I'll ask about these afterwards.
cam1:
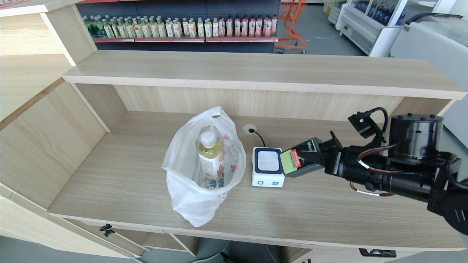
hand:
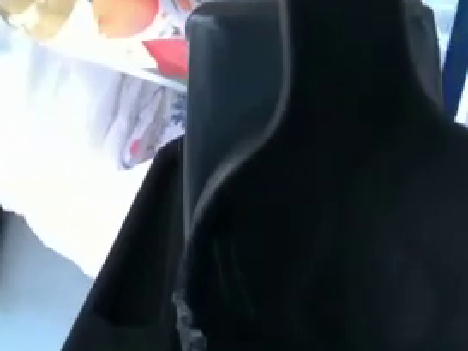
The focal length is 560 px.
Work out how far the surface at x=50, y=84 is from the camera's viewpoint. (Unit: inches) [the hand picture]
17.8 in
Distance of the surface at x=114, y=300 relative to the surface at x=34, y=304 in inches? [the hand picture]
73.9 in
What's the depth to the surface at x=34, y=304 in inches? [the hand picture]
71.2 in
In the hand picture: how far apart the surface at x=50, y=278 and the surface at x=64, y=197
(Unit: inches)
60.5 in
